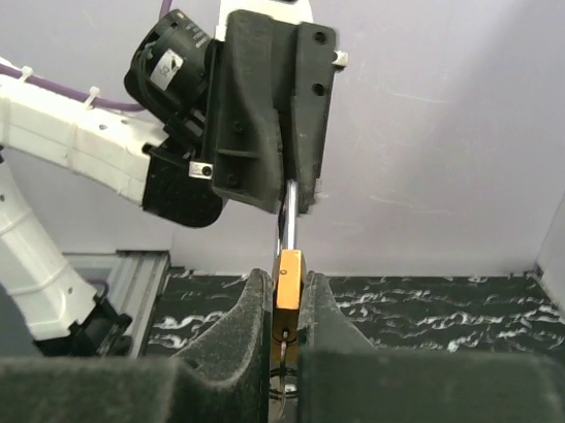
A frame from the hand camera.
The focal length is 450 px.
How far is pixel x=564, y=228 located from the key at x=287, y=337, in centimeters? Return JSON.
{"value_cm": 87}
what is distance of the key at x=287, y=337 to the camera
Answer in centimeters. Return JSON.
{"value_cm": 11}
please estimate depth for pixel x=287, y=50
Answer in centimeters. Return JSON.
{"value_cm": 25}
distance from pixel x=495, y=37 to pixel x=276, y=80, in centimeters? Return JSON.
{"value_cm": 55}
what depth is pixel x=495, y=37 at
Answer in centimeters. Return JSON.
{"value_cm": 65}
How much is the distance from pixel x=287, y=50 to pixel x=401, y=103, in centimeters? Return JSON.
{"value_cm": 50}
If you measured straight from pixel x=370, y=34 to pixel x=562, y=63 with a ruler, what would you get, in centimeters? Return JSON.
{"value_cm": 31}
